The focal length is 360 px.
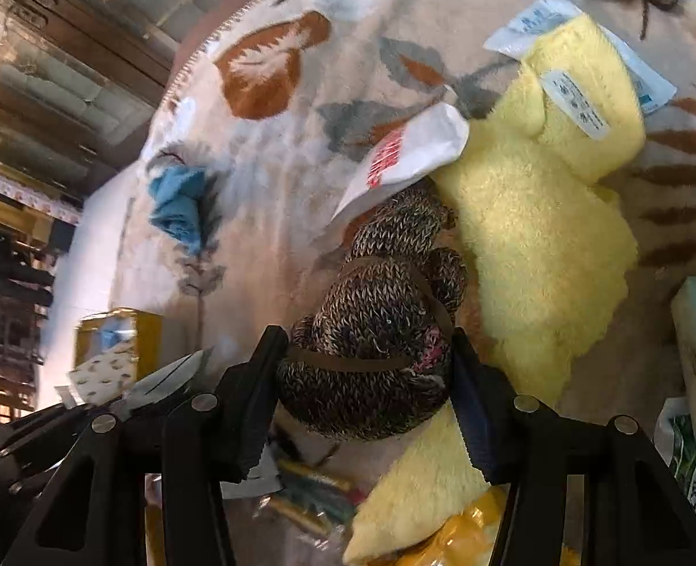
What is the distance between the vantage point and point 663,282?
0.10 meters

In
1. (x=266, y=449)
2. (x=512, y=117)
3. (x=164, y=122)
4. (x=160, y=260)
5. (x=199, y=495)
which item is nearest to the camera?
(x=199, y=495)

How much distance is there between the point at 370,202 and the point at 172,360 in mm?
177

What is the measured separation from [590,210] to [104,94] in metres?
1.62

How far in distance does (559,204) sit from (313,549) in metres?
0.19

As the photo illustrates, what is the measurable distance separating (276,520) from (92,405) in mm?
120

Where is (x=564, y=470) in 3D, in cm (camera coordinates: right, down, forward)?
(4.2, 3.9, 5.4)

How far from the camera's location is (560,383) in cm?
10.0

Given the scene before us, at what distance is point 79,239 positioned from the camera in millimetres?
1874

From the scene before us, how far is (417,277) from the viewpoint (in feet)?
0.32

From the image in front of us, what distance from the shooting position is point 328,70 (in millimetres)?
205

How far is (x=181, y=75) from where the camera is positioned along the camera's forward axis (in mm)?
357

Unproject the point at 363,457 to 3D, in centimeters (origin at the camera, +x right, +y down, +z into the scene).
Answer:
(0.7, 8.0, 15.0)

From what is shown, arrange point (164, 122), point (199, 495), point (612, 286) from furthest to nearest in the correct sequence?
point (164, 122) > point (612, 286) > point (199, 495)

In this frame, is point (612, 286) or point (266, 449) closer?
point (612, 286)

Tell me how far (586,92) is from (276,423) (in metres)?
0.21

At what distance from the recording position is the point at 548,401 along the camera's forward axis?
0.10 metres

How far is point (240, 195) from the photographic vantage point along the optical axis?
22.4 cm

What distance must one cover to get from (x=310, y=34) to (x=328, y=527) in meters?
0.31

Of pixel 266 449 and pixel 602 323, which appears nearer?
pixel 602 323

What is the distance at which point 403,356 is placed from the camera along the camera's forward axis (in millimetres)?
95

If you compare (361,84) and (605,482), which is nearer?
(605,482)

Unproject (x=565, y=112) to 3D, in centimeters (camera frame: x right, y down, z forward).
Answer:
(8.4, -6.4, 10.7)
